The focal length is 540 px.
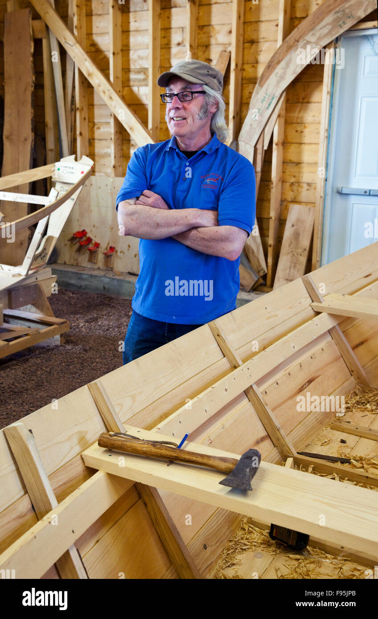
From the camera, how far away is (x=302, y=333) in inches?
104

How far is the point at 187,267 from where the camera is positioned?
2.28m

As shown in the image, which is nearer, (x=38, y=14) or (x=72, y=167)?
(x=72, y=167)

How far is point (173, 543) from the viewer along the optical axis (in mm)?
1664

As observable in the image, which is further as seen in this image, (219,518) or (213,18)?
(213,18)

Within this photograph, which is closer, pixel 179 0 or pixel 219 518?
pixel 219 518

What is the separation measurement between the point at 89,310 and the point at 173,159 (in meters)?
3.92

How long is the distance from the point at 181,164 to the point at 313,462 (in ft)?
4.59

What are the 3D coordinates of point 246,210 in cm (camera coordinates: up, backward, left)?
(41, -227, -24)

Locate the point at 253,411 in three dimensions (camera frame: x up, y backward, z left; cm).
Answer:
(-44, -232, -28)

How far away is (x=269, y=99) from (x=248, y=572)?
15.3 feet

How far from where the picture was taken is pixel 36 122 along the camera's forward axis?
7.36 metres

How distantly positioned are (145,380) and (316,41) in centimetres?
440

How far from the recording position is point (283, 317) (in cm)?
270

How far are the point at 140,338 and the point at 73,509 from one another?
3.71ft

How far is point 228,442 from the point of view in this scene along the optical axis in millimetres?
2135

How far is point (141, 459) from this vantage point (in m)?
1.48

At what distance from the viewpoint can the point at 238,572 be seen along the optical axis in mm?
1795

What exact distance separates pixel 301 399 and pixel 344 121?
3.52 m

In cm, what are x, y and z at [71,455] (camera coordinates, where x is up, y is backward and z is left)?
(-40, -148, 32)

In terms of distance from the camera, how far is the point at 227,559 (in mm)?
1855
